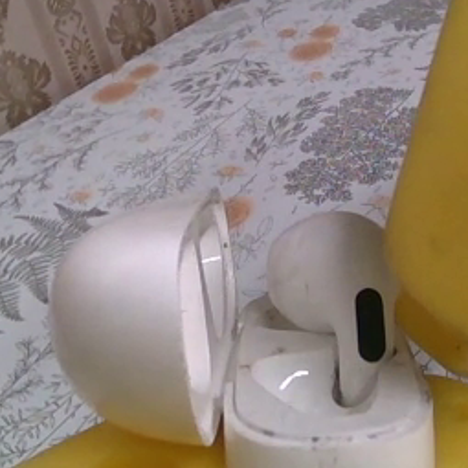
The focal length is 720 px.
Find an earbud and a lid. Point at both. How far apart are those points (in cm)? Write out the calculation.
Earbud: pixel (331, 279), depth ≈ 7.6 cm
Lid: pixel (144, 290), depth ≈ 6.1 cm
Offset across the image ≈ 1.6 cm
Depth offset = 7.6 − 6.1 = 1.5 cm
Distance = √(offset across the image² + depth offset²) = √(1.6² + 1.5²) = 2.2 cm
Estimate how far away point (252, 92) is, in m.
0.61
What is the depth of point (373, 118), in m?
0.54
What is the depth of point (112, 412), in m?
0.06
